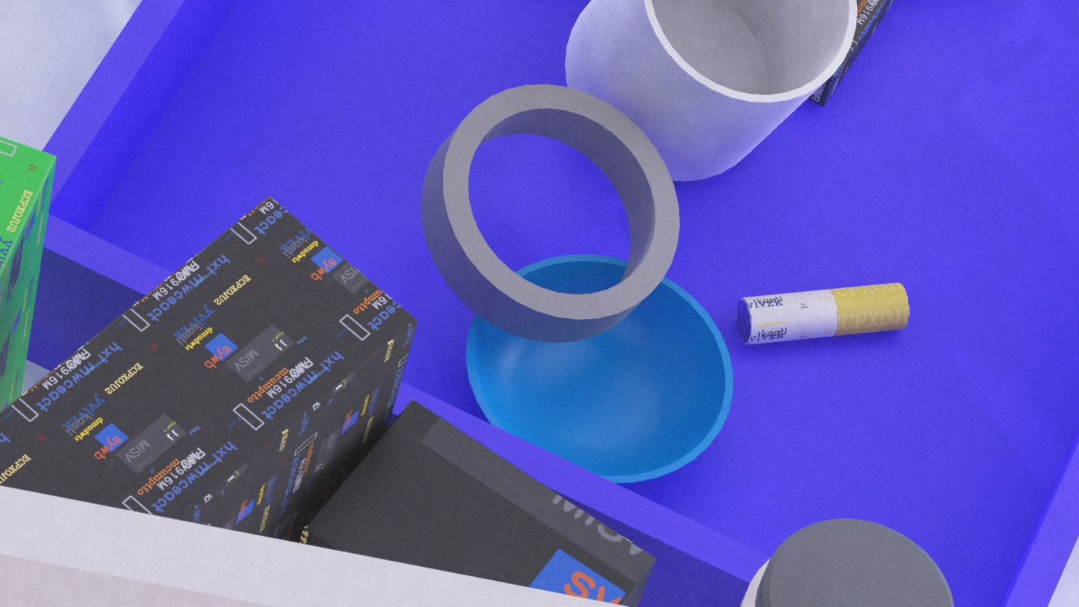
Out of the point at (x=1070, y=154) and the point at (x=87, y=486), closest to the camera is the point at (x=87, y=486).
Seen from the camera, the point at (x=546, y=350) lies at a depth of 1.68 m.
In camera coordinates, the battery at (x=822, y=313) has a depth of 1.69 m.
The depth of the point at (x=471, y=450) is 1.45 m.
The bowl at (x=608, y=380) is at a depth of 1.67 m.
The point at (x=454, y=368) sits 1.67 m from the camera.
